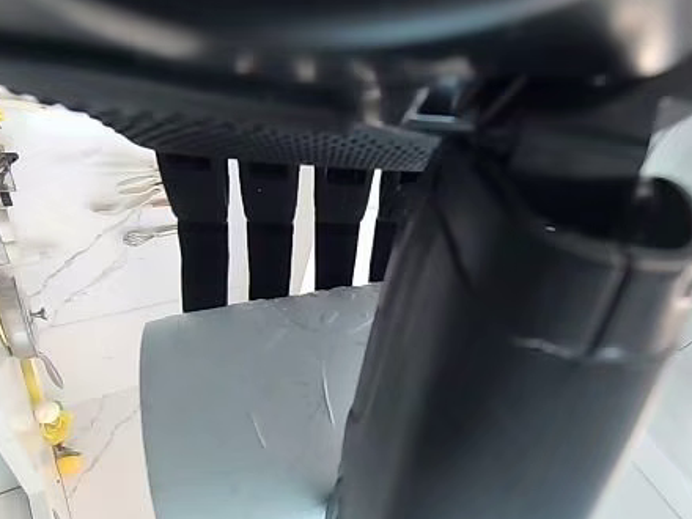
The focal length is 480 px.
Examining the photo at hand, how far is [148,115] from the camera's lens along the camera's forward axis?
0.065 m

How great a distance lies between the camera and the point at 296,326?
107 millimetres

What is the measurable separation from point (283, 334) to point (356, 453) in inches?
1.71

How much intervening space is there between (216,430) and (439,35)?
0.081 metres

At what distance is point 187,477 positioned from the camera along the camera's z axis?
0.093 metres

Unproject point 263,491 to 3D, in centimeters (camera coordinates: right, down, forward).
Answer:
(-1.6, 4.5, 9.1)

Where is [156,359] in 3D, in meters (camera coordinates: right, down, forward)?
(-0.041, 0.022, 0.104)

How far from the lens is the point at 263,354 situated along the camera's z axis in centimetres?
10.2

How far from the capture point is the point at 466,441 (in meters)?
0.051

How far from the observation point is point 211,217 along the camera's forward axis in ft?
0.423

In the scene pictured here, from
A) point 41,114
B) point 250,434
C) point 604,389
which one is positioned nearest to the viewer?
point 604,389

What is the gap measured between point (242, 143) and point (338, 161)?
0.018 meters

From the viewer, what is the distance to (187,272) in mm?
132

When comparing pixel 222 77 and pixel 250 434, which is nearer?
pixel 222 77

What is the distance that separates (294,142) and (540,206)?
4.5cm

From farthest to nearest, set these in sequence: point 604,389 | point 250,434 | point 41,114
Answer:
point 41,114, point 250,434, point 604,389

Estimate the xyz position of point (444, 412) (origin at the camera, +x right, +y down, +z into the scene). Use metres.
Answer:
(0.011, 0.017, 0.051)

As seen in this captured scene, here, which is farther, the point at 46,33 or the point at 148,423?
the point at 148,423

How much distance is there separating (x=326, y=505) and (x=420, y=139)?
0.229 feet

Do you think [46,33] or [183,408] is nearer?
[46,33]

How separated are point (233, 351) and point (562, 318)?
75 millimetres

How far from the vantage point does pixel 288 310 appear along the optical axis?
11.1 cm

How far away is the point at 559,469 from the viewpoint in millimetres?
50
